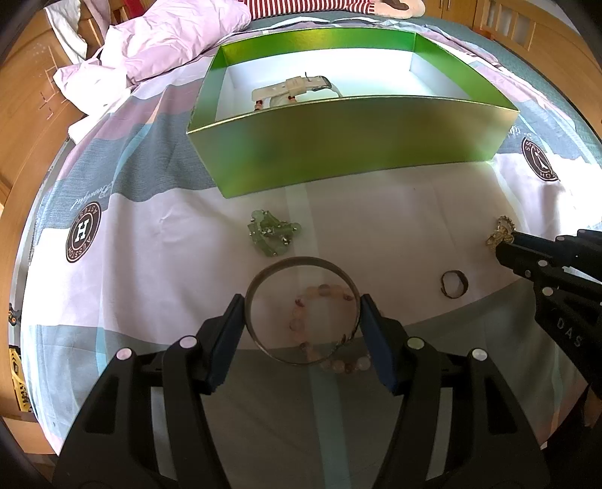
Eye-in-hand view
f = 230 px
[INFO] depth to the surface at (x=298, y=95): 6.4 inches
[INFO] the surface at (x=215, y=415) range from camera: 4.2 inches
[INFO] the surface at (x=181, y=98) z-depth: 10.8 inches
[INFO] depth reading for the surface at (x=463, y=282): 5.1 inches
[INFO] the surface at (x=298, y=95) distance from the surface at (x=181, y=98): 9.3 inches
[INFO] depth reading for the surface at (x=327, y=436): 3.9 inches
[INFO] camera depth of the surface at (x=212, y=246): 6.2 inches
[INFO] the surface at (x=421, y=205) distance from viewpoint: 6.2 inches
